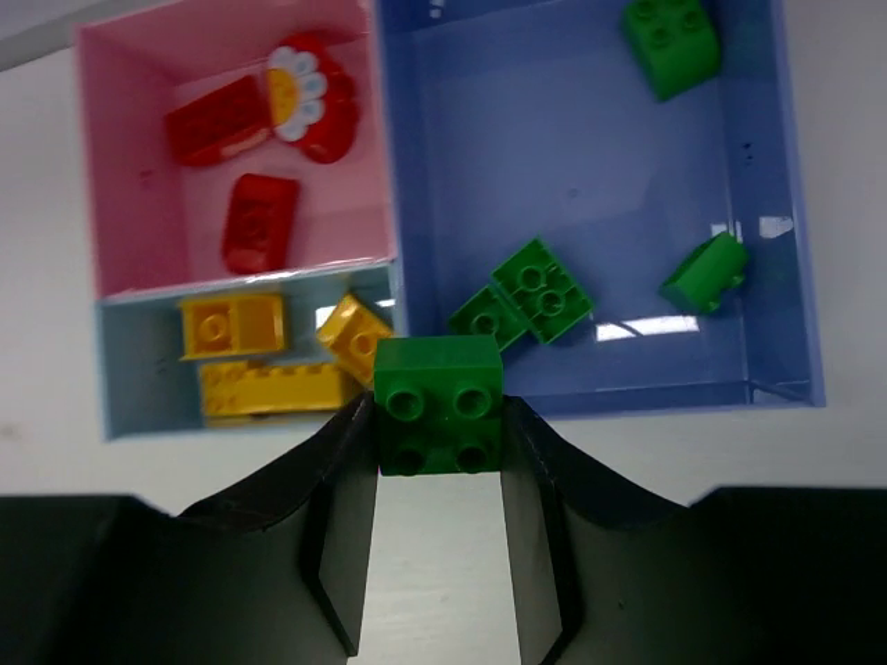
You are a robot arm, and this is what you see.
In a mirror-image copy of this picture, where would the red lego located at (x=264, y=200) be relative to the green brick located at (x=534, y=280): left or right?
Right
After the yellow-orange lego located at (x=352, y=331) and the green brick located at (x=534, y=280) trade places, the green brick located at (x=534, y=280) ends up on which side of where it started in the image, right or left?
Left
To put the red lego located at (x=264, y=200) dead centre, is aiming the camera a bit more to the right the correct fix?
No
